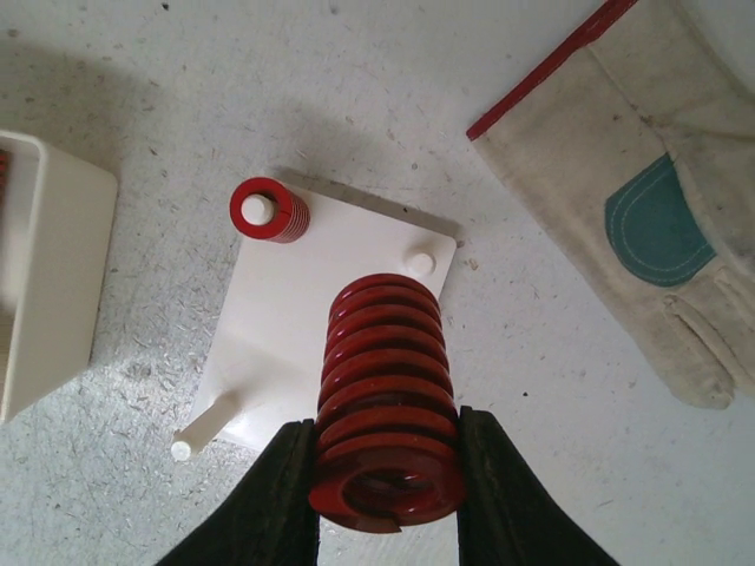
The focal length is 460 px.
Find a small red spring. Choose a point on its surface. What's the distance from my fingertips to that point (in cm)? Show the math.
Where the fingertips would meet: at (378, 439), depth ≈ 9.6 cm
Small red spring: at (269, 210), depth ≈ 21.1 cm
Ahead = object depth − fingertip depth = 21.1 − 9.6 = 11.5 cm
Right of the fingertips ≈ -4.9 cm
Down from the fingertips ≈ -6.6 cm
Straight-line distance = √(ahead² + right² + down²) = √(11.5² + (-4.9)² + (-6.6)²) = 14.1 cm
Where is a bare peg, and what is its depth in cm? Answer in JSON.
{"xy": [419, 262], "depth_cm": 27.4}
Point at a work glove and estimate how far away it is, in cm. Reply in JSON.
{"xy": [637, 212], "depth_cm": 26.3}
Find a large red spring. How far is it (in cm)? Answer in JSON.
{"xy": [383, 401], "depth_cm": 8.6}
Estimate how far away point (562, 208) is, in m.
0.266
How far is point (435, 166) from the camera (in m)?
0.276
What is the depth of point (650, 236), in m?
0.263
